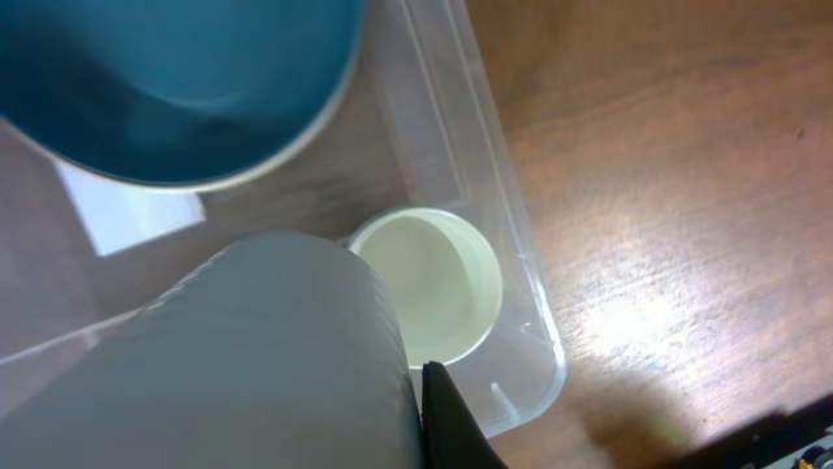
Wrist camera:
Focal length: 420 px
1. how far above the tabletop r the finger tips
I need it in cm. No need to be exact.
I'd estimate 22 cm.
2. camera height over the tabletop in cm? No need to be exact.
The camera is at 31 cm.
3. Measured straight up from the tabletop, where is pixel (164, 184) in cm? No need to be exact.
Its height is 6 cm.
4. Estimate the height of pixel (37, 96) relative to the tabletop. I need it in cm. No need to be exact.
Its height is 4 cm.
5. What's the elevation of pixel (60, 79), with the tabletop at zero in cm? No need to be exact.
It's 3 cm up.
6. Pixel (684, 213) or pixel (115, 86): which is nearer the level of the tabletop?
Pixel (684, 213) is lower.
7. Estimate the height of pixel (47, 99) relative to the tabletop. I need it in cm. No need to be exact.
Its height is 4 cm.
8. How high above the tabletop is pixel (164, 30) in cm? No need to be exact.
It's 3 cm up.
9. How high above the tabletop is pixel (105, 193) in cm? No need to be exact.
Its height is 0 cm.
